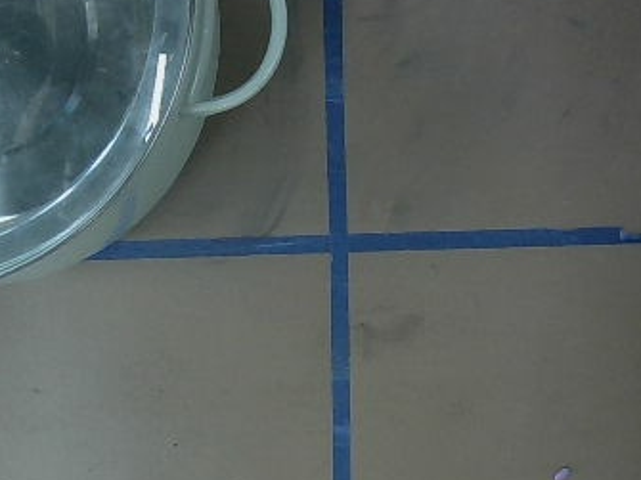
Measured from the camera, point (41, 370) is 47.5 centimetres away.
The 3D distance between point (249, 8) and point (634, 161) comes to 22.3 centimetres.
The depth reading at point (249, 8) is 47.0 centimetres.
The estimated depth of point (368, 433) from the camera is 48.9 centimetres.
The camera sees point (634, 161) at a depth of 49.0 centimetres.
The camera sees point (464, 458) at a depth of 49.3 centimetres.
